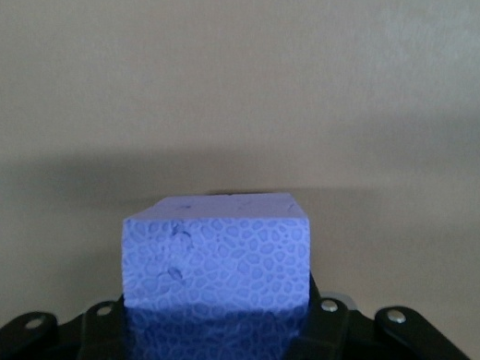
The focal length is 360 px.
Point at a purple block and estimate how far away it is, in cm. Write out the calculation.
Position in the image: (216, 265)
Edge pixels: (123, 276), (308, 276)
Size in pixels = 308 - 123 = 185 px
Real size ~ 5.8 cm
Distance = focal length * real size / size in pixels = 360 * 5.8 / 185 = 11.3 cm
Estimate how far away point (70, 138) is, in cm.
20.6
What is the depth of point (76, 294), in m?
0.214
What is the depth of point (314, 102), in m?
0.193
